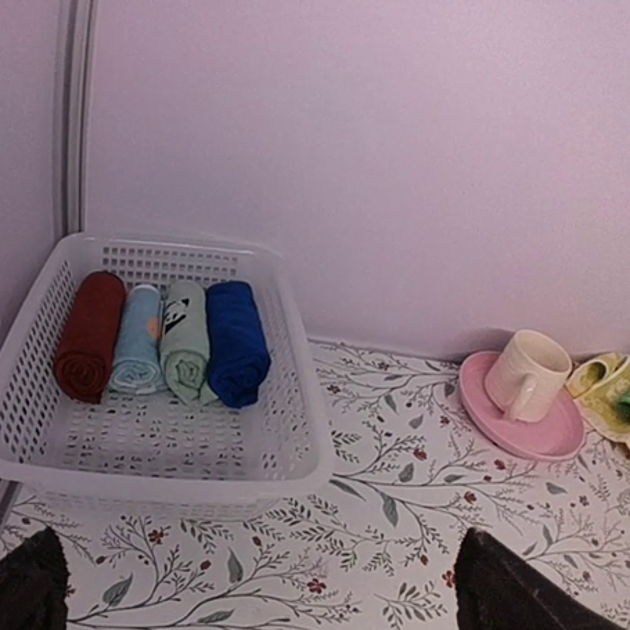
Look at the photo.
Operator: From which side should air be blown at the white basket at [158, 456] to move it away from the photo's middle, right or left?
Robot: Right.
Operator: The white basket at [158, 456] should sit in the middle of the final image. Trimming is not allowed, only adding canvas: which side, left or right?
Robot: Left.
